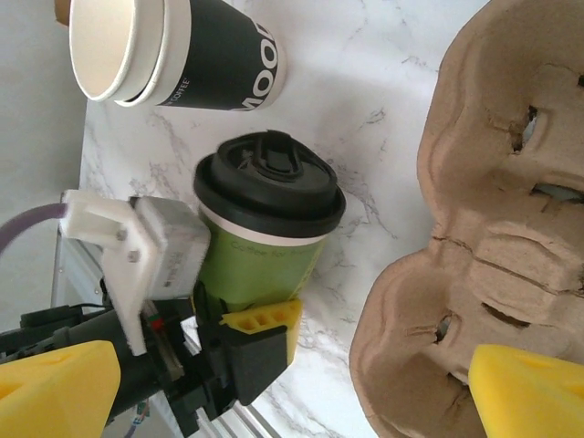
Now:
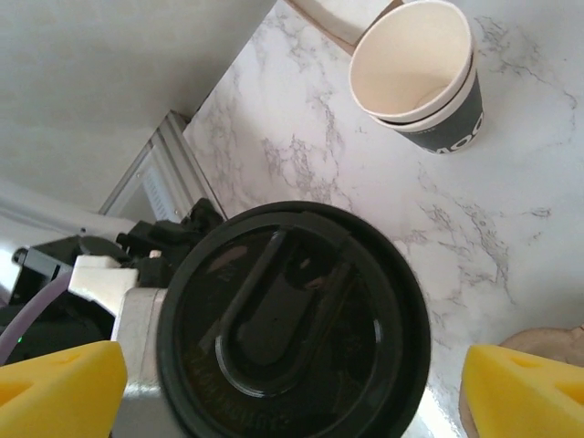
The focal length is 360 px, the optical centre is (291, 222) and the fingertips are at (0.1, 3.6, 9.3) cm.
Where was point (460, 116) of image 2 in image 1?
[211, 53]
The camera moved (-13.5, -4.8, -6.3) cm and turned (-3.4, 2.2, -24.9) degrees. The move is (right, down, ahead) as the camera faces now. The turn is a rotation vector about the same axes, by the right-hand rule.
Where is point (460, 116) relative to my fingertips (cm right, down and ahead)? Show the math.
Match in image 1: (211, 53)
Lens distortion: small
Corrected for the turn = (211, 53) rotated by (3.4, -2.2, 24.9) degrees = (281, 4)
Parallax in x = 281 - 460 = -179 px
Pixels from centre = 281 - 291 = -10 px
Depth = (focal length × move right - pixels from centre × move ahead) / parallax = (360 × (-13.5) - (-10) × (-6.3)) / (-179) = (-4860 - 63) / (-179) = -4923 / (-179) = 27.5 cm
Right of the camera = (x - centre x) × depth / focal length = (460 - 291) × 27.5 / 360 = 12.9 cm
Down from the camera = (y - centre y) × depth / focal length = (116 - 222) × 27.5 / 360 = -8.1 cm
From the fingertips = (right, down, depth) - fingertips = (12.9, -8.1, 27.5) - (0.1, 3.6, 9.3) = (12.8, -11.7, 18.2) cm
Would closing now pinch that exact spot? no
